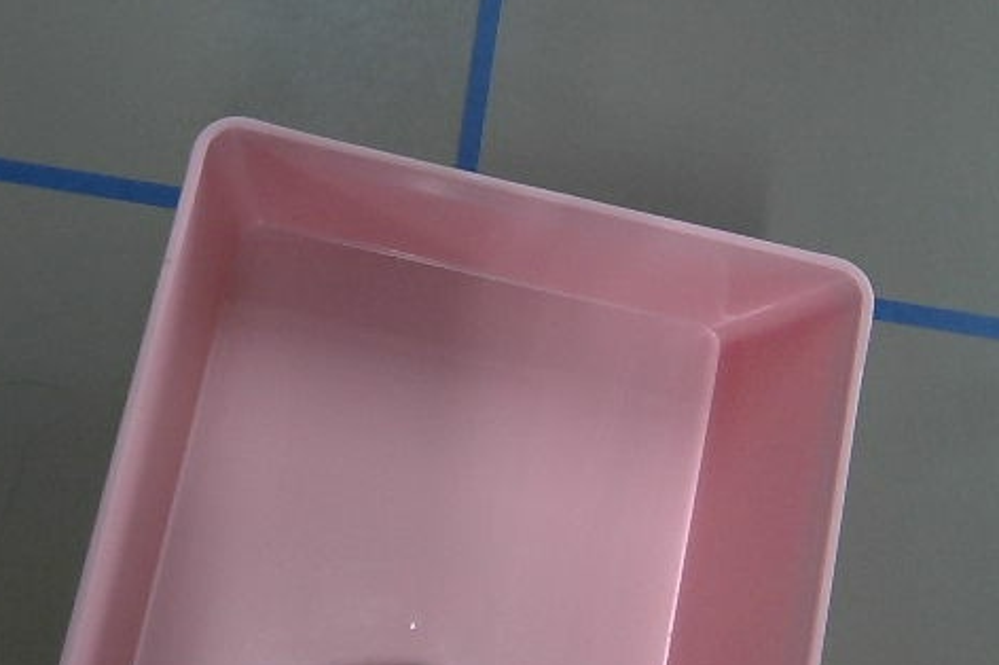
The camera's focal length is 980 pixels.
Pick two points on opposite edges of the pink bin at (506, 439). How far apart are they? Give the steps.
Real size ≈ 24.5 cm
Edges: (107, 485), (818, 653)
Size in pixels = √((818 - 107)² + (653 - 485)²) = 731 px
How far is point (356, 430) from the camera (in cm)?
42.7
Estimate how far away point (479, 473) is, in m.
0.429
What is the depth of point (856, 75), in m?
0.466
